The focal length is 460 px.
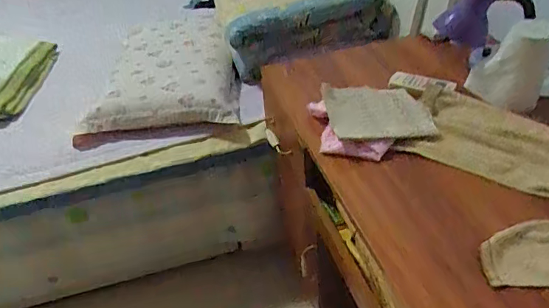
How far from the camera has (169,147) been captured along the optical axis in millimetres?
1208

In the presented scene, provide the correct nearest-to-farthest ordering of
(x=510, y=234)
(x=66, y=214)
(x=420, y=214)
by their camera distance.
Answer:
(x=510, y=234) → (x=420, y=214) → (x=66, y=214)

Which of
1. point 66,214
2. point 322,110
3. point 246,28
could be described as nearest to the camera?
point 322,110

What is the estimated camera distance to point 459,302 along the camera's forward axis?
74.6 cm

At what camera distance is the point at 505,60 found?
834 mm

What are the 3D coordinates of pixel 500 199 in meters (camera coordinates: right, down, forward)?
(0.360, 0.072, 0.736)

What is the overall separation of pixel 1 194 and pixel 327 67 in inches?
35.43

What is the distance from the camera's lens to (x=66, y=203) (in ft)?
3.811

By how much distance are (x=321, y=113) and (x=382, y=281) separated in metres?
0.329

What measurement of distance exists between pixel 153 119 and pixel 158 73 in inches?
6.40

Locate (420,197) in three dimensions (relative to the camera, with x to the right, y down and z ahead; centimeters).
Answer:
(24.5, 7.3, 77.8)

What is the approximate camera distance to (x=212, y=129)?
1228mm

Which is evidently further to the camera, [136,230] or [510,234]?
[136,230]

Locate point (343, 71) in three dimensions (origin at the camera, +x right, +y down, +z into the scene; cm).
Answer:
(19.6, -23.6, 131.4)

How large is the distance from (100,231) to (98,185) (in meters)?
0.135

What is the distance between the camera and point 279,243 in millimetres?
1372

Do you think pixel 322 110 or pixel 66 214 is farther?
pixel 66 214

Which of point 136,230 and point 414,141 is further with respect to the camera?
point 136,230

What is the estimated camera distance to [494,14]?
2.917 ft

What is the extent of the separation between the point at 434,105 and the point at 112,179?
0.804 m

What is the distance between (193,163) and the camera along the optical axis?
1.215 m

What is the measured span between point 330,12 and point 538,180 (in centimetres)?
78.3

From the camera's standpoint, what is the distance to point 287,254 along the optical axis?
54.00 inches
